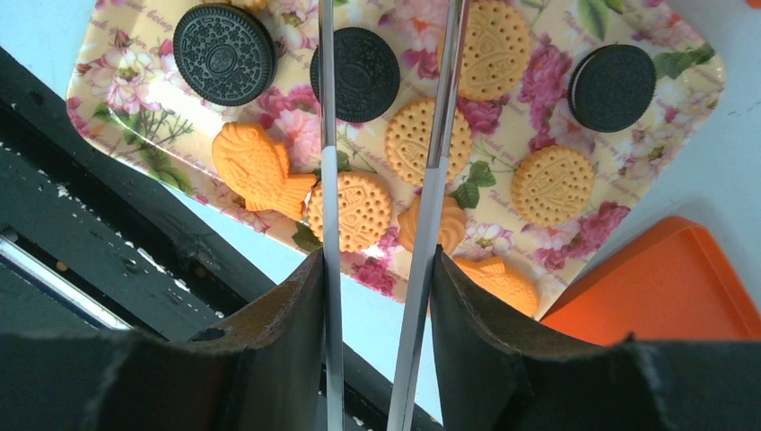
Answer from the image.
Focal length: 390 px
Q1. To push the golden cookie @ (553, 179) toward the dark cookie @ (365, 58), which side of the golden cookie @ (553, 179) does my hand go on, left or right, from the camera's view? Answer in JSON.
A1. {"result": "right"}

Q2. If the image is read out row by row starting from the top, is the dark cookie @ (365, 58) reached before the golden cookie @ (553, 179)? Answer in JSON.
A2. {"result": "yes"}

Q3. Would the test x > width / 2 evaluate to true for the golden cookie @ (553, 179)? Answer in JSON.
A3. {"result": "yes"}

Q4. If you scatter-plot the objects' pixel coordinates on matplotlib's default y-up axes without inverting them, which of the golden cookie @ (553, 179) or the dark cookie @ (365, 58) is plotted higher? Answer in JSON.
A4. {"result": "the golden cookie"}

